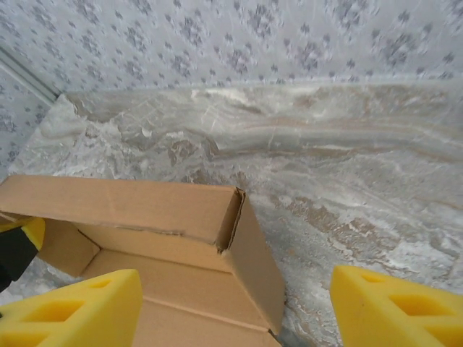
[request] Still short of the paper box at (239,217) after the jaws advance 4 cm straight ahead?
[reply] yes
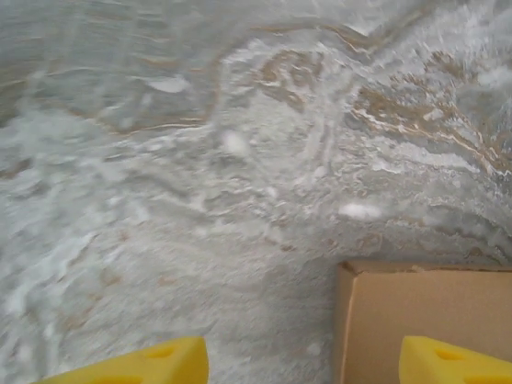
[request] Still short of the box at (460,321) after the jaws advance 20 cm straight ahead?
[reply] no
